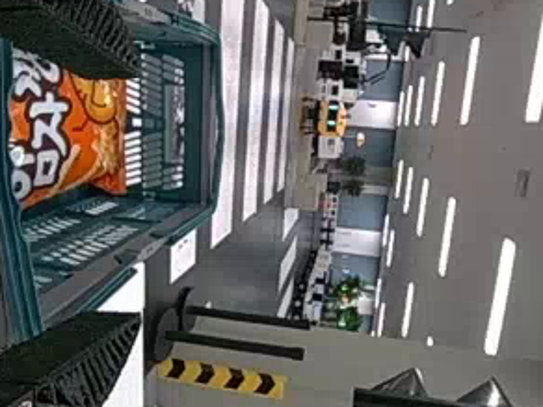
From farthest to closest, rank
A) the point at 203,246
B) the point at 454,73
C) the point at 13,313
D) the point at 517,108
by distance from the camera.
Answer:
the point at 454,73, the point at 517,108, the point at 203,246, the point at 13,313

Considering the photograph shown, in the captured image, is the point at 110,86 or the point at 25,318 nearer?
the point at 25,318

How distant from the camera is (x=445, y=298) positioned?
5.91 metres

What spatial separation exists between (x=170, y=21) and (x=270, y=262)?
5783mm

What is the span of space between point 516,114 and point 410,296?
5.25 m

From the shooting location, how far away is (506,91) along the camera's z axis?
4.33 meters

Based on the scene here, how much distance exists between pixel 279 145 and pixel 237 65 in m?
2.36

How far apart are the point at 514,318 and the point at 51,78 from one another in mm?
4231

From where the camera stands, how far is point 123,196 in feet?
1.62

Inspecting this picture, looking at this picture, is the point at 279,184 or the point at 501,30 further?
the point at 279,184

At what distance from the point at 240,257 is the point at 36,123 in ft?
13.17

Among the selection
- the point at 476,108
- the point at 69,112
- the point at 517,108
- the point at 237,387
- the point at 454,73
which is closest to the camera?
the point at 69,112

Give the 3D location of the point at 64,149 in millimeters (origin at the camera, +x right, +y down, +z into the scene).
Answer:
(-175, -46, 349)

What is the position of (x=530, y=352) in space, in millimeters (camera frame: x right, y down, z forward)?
(2139, 1230, 3213)

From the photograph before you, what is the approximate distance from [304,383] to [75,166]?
2398 mm

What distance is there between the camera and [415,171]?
9412mm

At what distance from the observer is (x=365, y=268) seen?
13048 mm

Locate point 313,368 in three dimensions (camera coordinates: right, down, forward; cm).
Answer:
(27.4, 106.9, 260.7)

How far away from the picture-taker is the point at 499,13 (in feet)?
15.80

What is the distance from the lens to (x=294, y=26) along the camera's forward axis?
5796mm

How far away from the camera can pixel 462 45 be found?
21.184 ft

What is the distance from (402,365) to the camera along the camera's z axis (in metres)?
2.70

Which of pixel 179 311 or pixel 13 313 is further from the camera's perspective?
pixel 179 311
